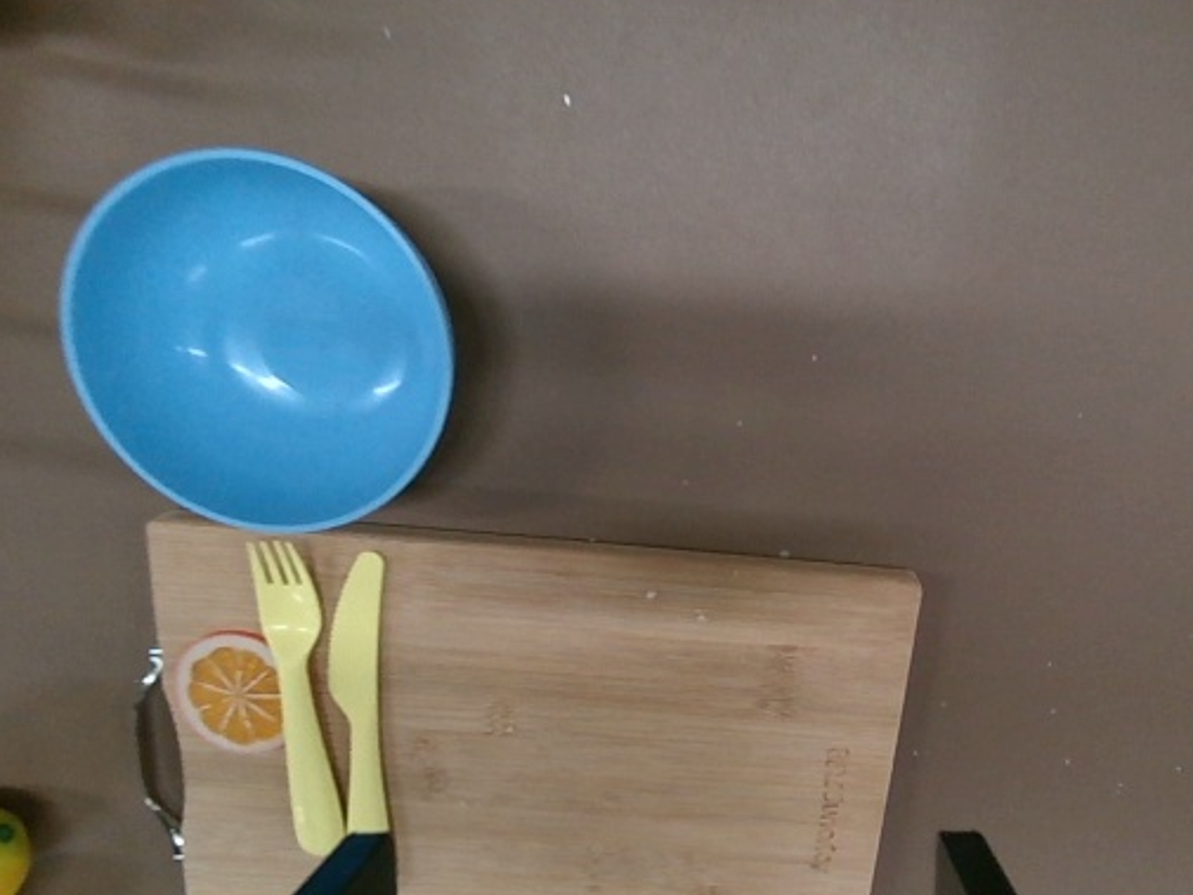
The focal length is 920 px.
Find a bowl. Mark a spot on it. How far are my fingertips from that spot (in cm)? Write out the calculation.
Where the fingertips would meet: at (668, 851), depth: about 16.4 cm
Bowl: at (258, 353), depth: about 35.5 cm
Forward = object depth - fingertip depth = 35.5 - 16.4 = 19.1 cm
Right of the fingertips: about -17.2 cm
Down from the fingertips: about -12.2 cm
Total distance = sqrt(forward^2 + right^2 + down^2) = sqrt(19.1^2 + (-17.2)^2 + (-12.2)^2) = 28.5 cm
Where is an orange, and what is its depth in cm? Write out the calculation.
Location: (227, 695)
Edges: (173, 691), (277, 691)
Apparent size = 277 - 173 = 104 px
Actual size: about 4.6 cm
Distance from the camera = focal length * actual size / apparent size = 920 * 4.6 / 104 = 40.7 cm
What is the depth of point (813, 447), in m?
0.388
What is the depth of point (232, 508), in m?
0.340
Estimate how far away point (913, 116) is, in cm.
34.9
